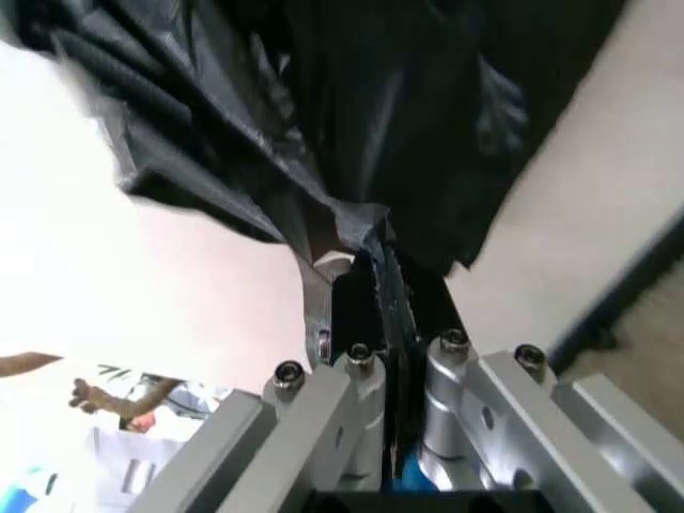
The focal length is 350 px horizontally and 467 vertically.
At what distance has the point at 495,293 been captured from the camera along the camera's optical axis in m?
0.504

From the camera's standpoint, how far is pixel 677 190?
403 mm

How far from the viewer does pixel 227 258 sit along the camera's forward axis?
1.544 ft

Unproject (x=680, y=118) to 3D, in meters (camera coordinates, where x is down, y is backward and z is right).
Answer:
(-0.109, -0.354, 0.353)

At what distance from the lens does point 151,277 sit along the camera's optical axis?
494mm

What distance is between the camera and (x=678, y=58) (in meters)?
0.321

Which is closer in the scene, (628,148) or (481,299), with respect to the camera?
(628,148)

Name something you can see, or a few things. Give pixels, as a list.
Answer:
- garbage bag (353,218)

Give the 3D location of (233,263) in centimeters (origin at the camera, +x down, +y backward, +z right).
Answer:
(0.5, -47.6, -14.5)

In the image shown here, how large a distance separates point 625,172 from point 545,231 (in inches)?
3.67

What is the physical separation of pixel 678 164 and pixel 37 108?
2.275 feet

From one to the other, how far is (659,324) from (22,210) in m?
0.835

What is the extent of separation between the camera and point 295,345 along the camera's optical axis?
0.582m

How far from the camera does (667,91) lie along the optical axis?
0.338m

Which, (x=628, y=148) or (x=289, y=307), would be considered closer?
(x=628, y=148)

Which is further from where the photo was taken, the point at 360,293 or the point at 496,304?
the point at 496,304

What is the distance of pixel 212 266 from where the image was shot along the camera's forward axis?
0.480m

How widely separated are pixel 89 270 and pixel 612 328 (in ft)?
2.530
